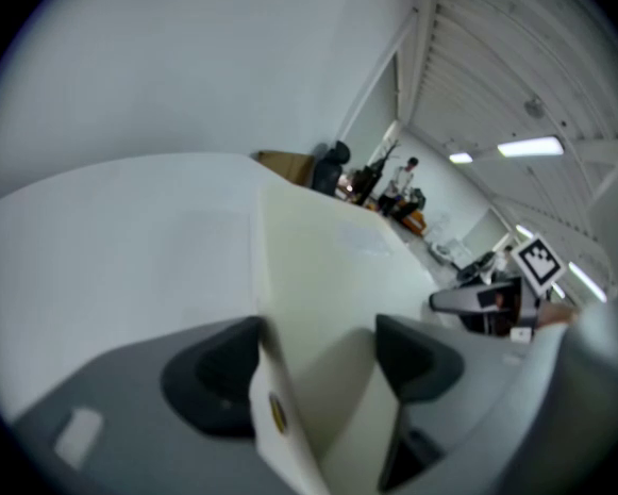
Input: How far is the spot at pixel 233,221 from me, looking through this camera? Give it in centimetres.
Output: 22.1 cm.
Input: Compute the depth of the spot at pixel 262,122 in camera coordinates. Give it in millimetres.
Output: 554 mm.
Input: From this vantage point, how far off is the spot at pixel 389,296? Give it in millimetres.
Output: 117 mm.
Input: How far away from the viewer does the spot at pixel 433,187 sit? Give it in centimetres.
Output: 388.3 cm.
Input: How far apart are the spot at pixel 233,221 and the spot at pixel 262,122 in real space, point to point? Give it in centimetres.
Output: 59.5 cm.
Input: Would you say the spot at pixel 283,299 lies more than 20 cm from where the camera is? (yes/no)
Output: No.
